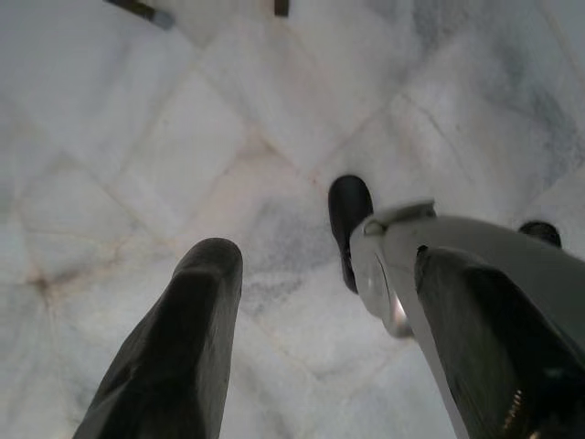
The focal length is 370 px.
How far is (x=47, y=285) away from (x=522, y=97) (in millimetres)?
865

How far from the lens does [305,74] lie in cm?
59.4

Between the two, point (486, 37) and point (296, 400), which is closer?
point (486, 37)

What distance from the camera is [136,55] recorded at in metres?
0.604

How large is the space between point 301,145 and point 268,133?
0.189ft

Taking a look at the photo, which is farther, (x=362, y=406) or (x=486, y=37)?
(x=362, y=406)

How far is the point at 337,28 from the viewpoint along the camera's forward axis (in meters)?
0.585

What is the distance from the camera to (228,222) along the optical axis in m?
0.626

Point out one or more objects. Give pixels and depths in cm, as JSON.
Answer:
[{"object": "white marble floor", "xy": [137, 136], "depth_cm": 62.0}]

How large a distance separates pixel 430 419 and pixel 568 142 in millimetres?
514

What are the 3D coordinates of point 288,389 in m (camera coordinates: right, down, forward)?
(-0.014, 0.296, 0.647)

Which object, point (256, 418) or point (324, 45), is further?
point (256, 418)

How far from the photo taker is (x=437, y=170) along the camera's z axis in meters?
0.600

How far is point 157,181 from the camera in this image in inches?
24.66

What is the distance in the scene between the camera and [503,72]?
58.0 cm

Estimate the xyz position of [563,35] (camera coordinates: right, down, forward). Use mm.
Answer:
(414, -287, 570)

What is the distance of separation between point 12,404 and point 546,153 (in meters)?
1.029

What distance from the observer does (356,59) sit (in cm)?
58.8
